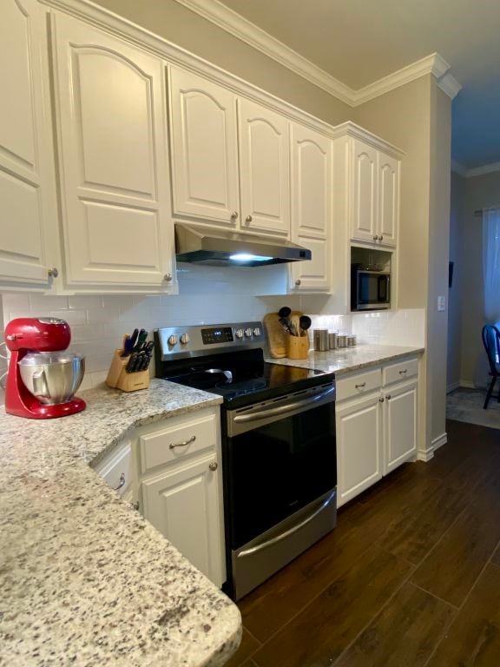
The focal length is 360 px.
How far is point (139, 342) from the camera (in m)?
1.565
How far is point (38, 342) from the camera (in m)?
1.219
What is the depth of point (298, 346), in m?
2.357
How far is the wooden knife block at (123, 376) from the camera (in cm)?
158.0
